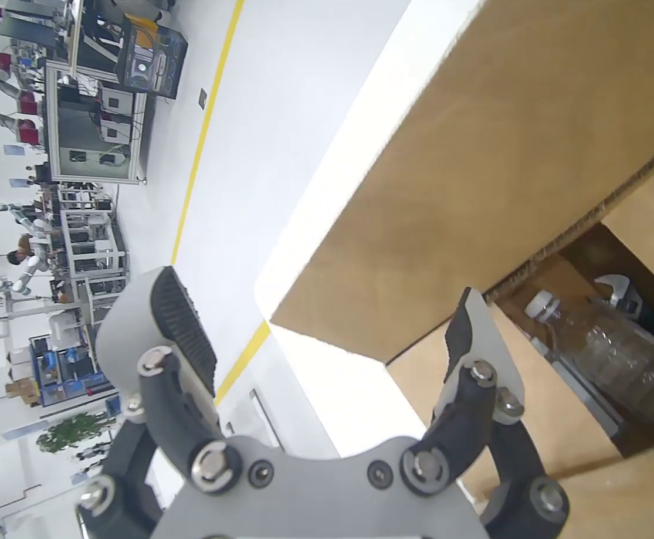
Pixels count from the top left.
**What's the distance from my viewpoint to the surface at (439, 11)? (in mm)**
333 millimeters.

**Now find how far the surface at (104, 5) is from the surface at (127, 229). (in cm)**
287.0 centimeters.

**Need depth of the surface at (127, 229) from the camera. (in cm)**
418.7 centimeters.

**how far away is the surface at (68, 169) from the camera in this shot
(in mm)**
2701 millimeters.

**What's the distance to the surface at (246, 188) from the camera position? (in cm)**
176.7 centimeters.

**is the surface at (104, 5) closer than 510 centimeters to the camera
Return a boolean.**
True

